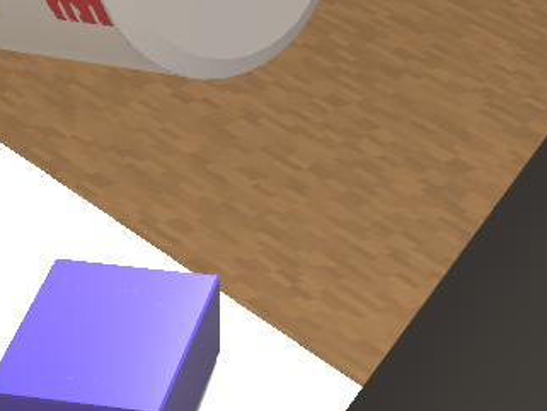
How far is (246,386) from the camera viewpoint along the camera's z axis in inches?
34.84

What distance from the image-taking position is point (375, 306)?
8.668 ft

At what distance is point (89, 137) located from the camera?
9.658 feet

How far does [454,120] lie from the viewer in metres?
2.989

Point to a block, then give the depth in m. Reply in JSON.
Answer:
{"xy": [103, 377], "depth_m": 0.830}

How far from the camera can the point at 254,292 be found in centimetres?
266.1

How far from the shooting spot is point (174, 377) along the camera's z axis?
2.727 feet

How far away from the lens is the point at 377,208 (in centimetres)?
281.2

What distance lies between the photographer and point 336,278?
2.686 m
